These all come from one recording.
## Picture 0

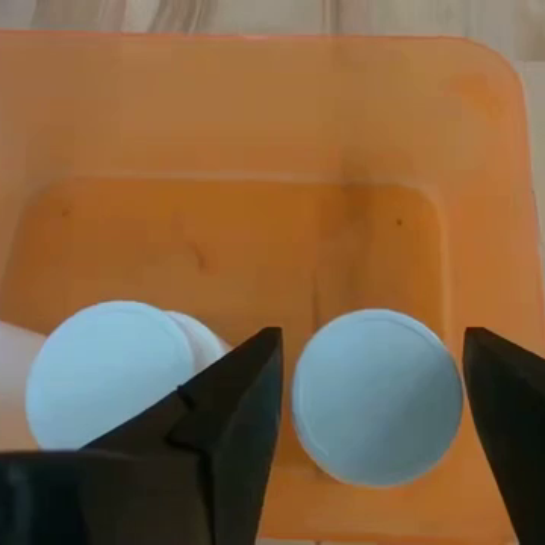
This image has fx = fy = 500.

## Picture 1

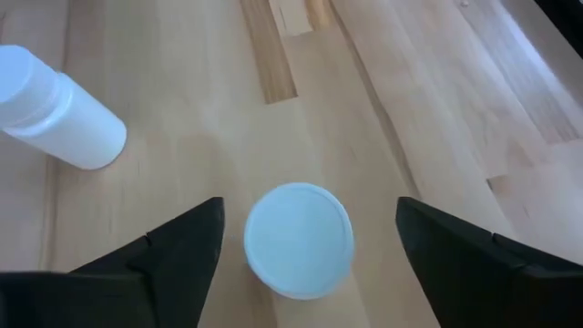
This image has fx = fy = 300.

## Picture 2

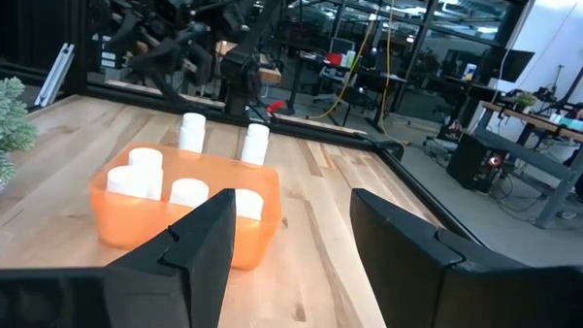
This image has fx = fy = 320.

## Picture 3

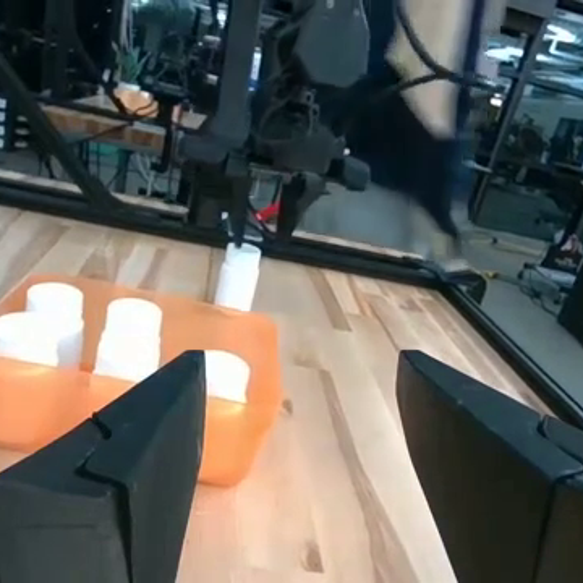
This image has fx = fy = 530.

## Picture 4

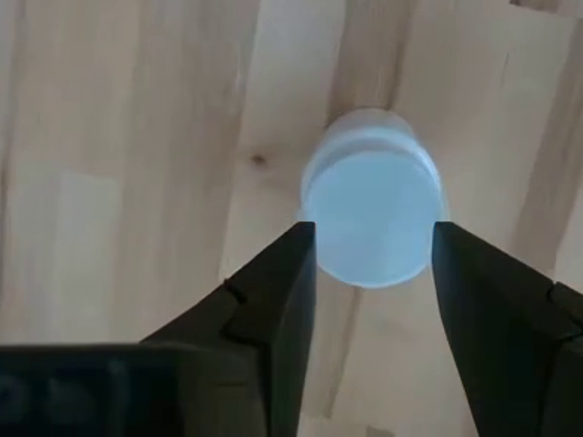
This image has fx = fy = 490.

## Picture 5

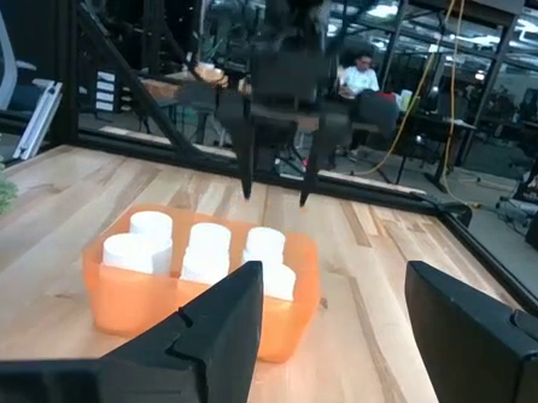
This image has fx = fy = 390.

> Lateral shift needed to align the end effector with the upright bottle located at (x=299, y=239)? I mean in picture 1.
Left by 0.7cm
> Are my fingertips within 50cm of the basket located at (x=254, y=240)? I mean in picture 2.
Yes
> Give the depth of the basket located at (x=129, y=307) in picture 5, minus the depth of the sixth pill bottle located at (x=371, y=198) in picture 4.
18.1cm
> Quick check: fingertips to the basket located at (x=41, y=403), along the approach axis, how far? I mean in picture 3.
15.8cm
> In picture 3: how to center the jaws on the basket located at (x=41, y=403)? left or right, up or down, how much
Left by 13.5cm, down by 10.8cm
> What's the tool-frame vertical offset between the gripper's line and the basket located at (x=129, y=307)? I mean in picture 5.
Down by 11.3cm
